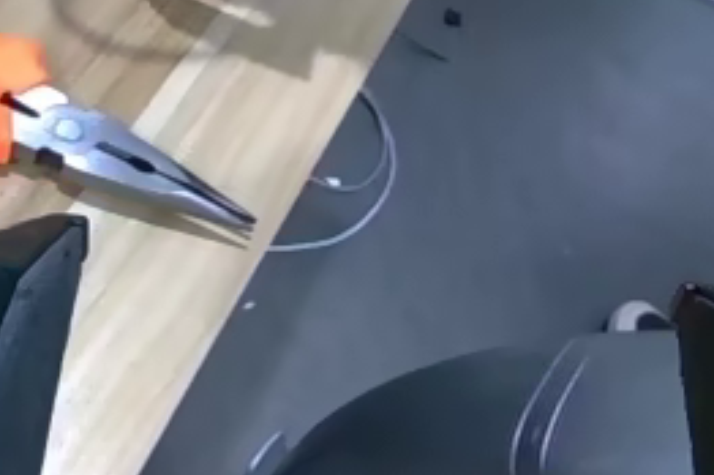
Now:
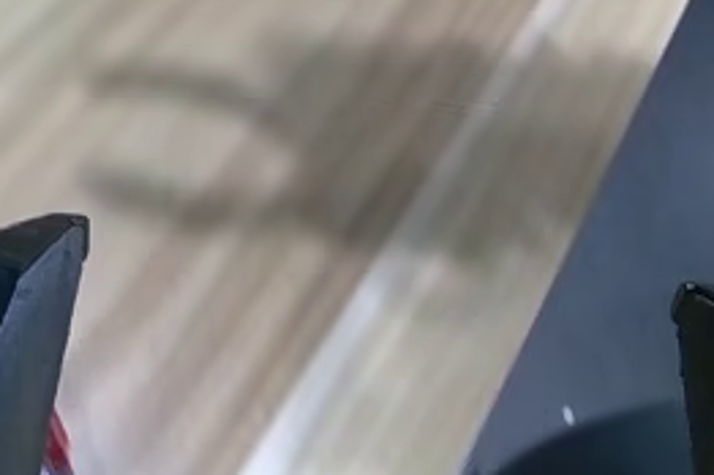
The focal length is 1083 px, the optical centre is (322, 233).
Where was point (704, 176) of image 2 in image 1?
[544, 140]
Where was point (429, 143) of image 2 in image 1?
[141, 84]
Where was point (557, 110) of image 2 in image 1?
[295, 47]
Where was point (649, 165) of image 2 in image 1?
[490, 130]
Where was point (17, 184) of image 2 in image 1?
out of view
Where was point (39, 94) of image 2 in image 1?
out of view
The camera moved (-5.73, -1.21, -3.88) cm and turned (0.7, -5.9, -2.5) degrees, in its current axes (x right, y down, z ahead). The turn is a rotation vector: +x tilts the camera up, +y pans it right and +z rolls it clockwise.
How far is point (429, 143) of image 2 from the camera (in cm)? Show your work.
Match in image 1: (141, 84)
Lens distortion: small
Without the rotation = (141, 84) rotated by (-0.7, 5.9, 2.5) degrees = (261, 94)
Shift in x = 261 - 429 = -168 px
Pixels from centre = 261 - 322 = -61 px
Depth = (focal length * move right - pixels from centre * move ahead) / shift = (1083 * (-5.73) - (-61) * (-3.88)) / (-168) = (-6205.59 - 236.68) / (-168) = -6442.27 / (-168) = 38.3 cm
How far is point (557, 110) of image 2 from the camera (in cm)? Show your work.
Match in image 1: (295, 47)
Lens distortion: small
Without the rotation = (295, 47) rotated by (-0.7, 5.9, 2.5) degrees = (414, 61)
Shift in x = 414 - 557 = -143 px
Pixels from centre = 414 - 322 = 92 px
Depth = (focal length * move right - pixels from centre * move ahead) / shift = (1083 * (-5.73) - 92 * (-3.88)) / (-143) = (-6205.59 - (-356.96)) / (-143) = -5848.63 / (-143) = 40.9 cm
